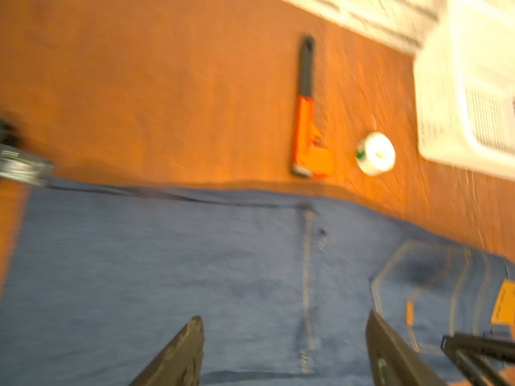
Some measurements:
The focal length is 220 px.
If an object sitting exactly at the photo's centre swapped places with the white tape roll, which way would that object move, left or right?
right
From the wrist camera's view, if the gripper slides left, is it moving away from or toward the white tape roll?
away from
